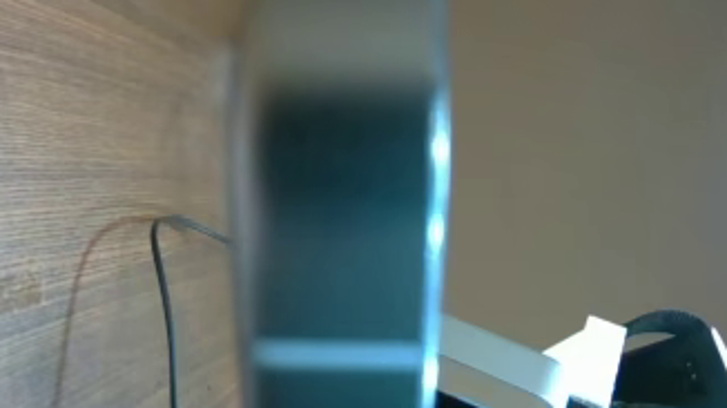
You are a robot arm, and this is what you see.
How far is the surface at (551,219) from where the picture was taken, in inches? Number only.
39.7

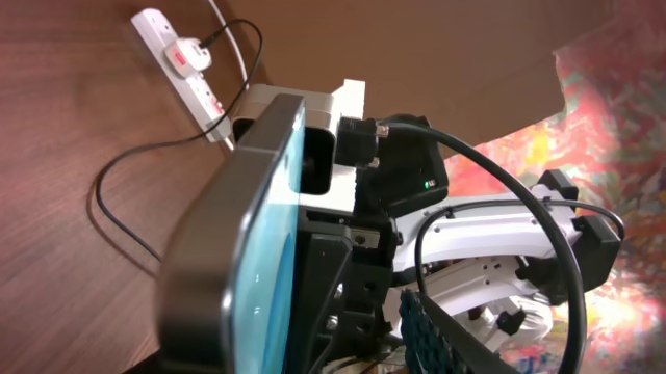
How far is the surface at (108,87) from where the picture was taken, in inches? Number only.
15.0

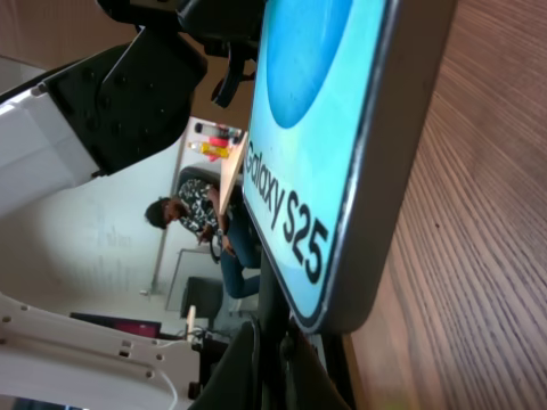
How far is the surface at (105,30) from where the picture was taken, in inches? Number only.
24.1

